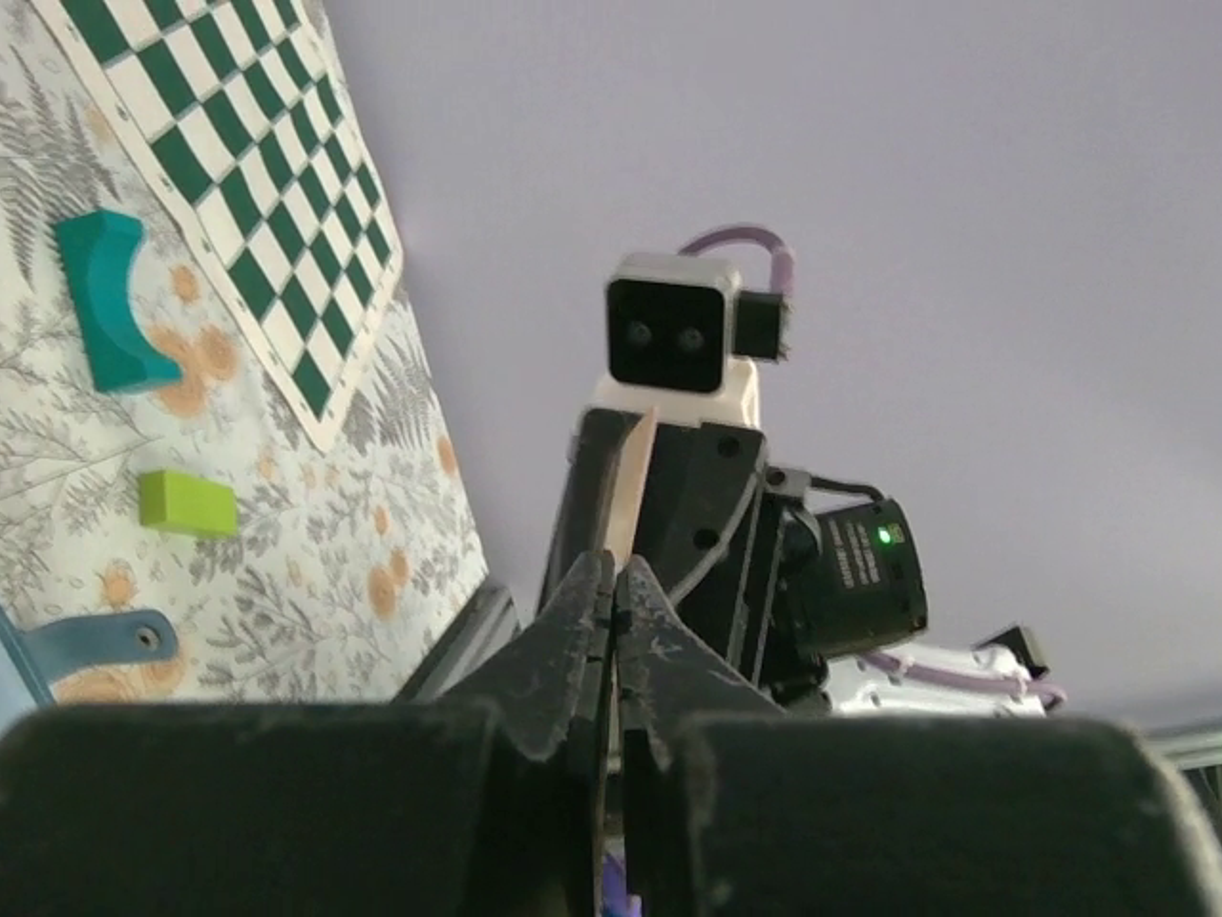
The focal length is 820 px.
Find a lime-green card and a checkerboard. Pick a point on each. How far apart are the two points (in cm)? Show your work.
Lime-green card: at (186, 501), depth ~ 37.1 cm
Checkerboard: at (220, 161), depth ~ 48.6 cm
Gap in the image plane ~ 20.2 cm
Depth gap = 48.6 - 37.1 = 11.5 cm
Distance = sqrt(gap in the image plane**2 + depth gap**2) = sqrt(20.2**2 + 11.5**2) = 23.2 cm
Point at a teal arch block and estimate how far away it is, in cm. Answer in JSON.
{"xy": [117, 295], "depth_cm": 35.9}
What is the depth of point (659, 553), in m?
0.245
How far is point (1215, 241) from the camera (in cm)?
70.9
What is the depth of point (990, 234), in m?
0.729
